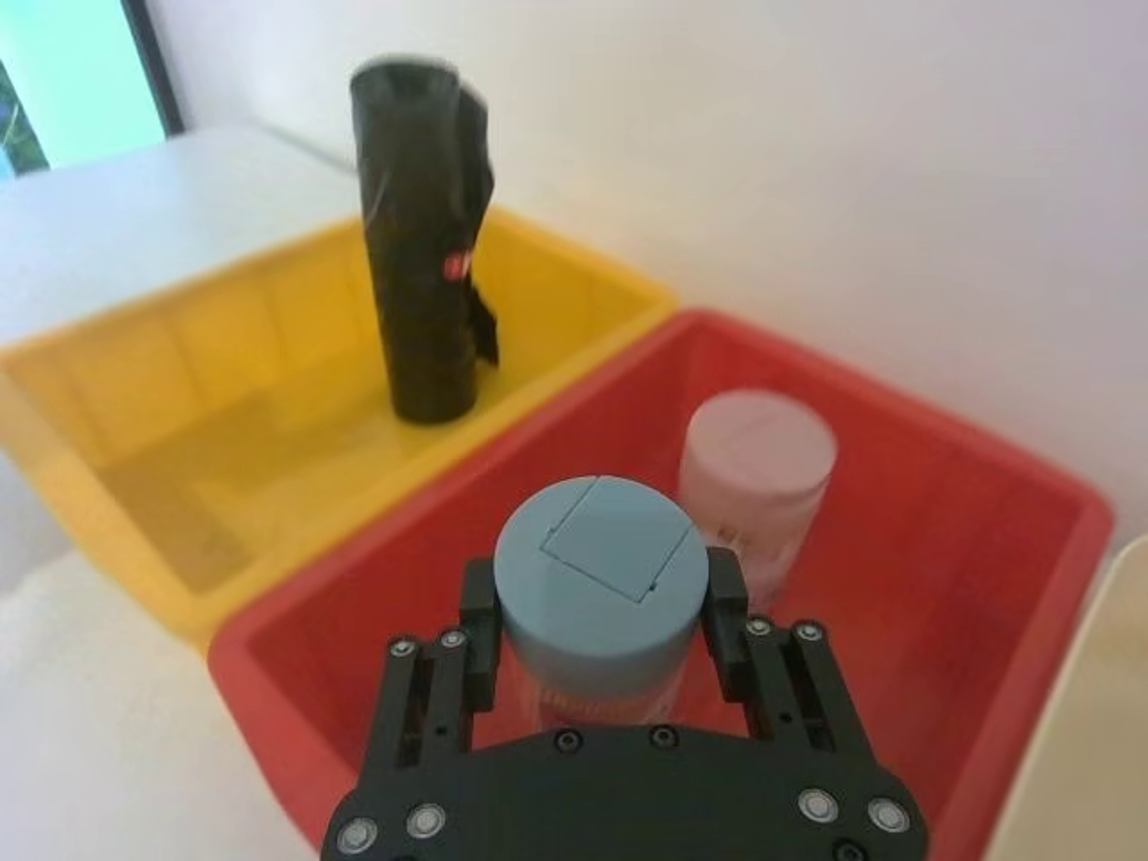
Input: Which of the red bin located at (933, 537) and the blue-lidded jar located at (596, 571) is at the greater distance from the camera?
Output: the red bin
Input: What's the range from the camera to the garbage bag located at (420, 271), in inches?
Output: 11.6 inches
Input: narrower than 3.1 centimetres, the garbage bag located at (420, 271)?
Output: nope
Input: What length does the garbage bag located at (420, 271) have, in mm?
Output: 162 millimetres
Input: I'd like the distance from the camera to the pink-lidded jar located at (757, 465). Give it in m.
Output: 0.228 metres
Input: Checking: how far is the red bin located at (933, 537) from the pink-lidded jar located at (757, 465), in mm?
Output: 107 millimetres
